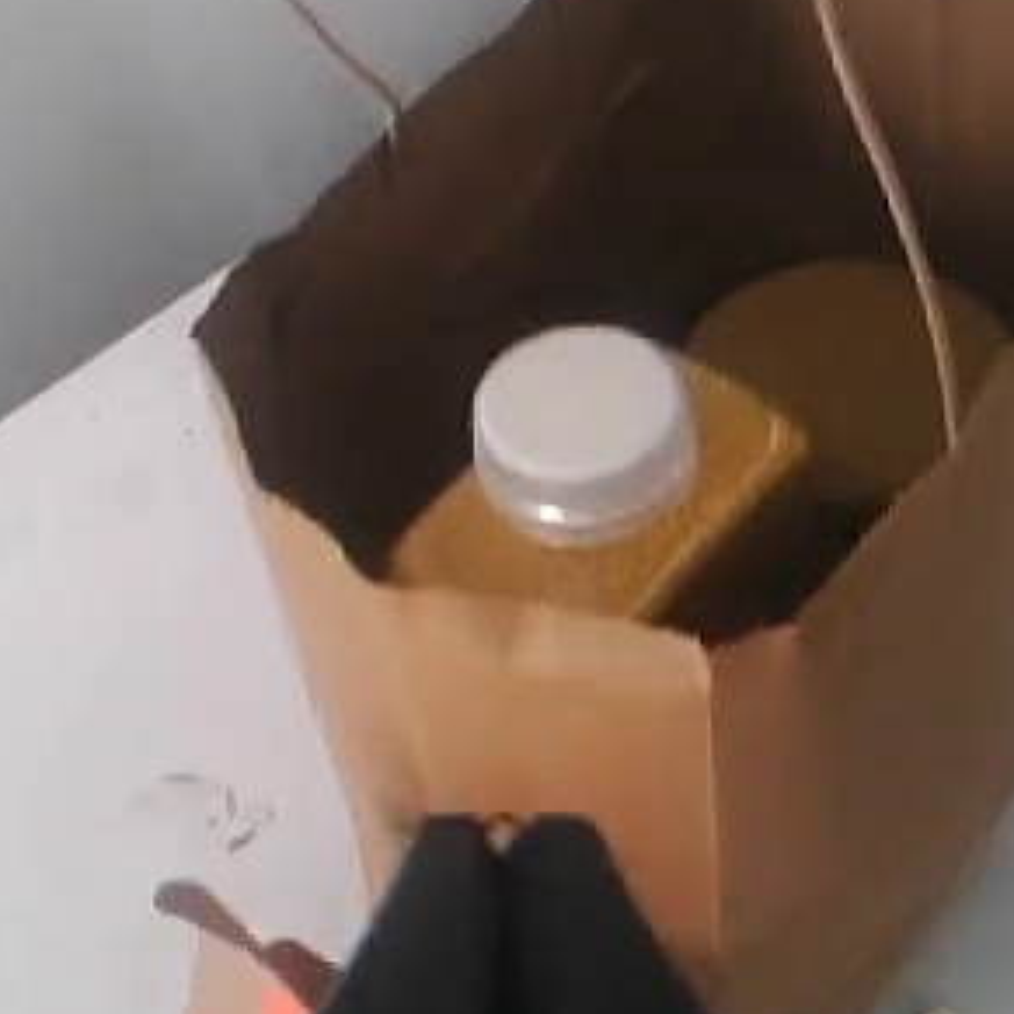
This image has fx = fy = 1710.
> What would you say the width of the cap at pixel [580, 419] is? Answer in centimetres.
4.0cm
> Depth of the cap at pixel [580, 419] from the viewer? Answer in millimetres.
309mm
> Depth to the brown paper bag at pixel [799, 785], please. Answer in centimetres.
33.0cm
